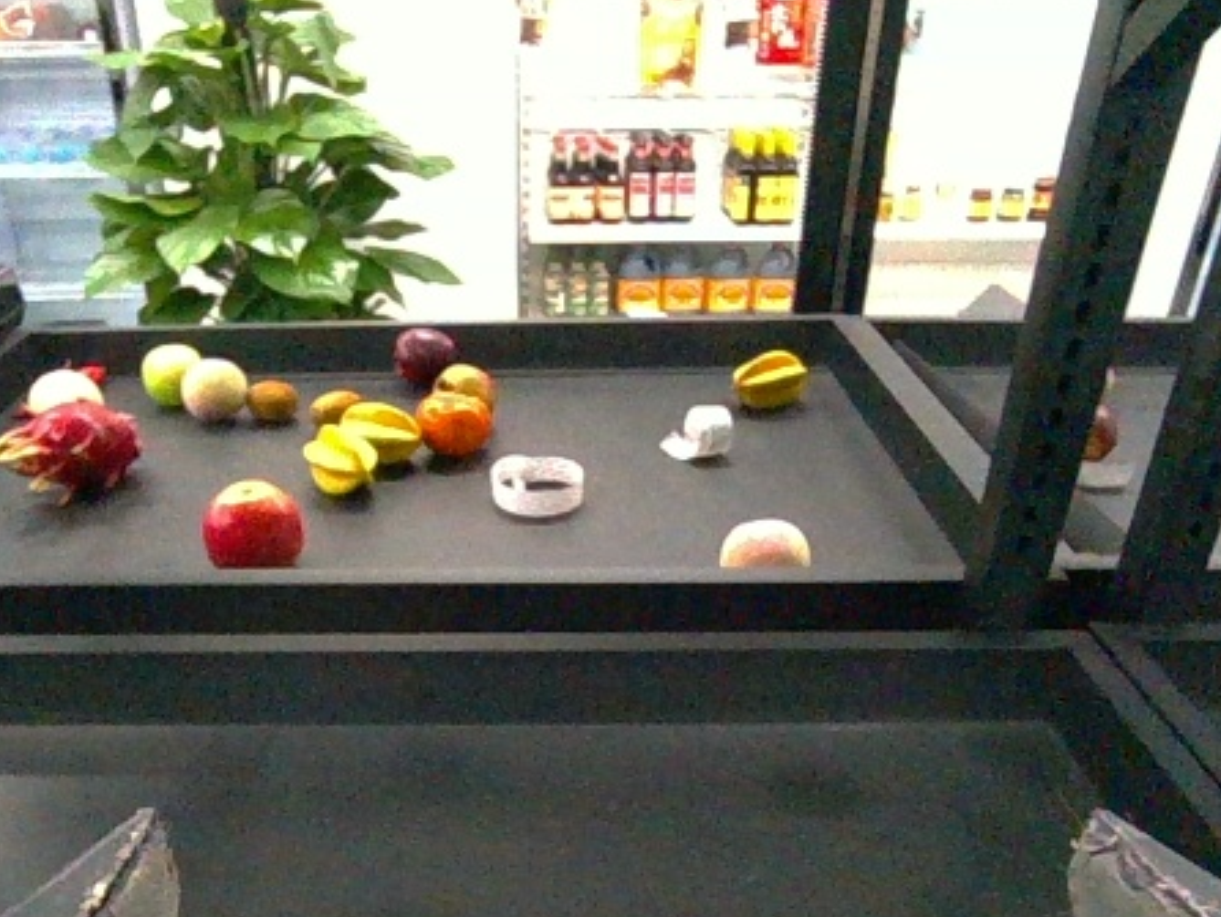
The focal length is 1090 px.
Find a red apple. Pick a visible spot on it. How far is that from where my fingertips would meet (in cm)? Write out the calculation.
Where the fingertips would meet: pixel (596, 838), depth ~ 10.0 cm
Red apple: pixel (250, 518), depth ~ 103.2 cm
Ahead = object depth - fingertip depth = 103.2 - 10.0 = 93.2 cm
Right of the fingertips ~ -25.4 cm
Down from the fingertips ~ -9.3 cm
Total distance = sqrt(ahead**2 + right**2 + down**2) = sqrt(93.2**2 + (-25.4)**2 + (-9.3)**2) = 97.0 cm
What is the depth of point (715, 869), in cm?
72.3
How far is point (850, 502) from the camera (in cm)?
116.9
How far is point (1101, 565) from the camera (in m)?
0.92
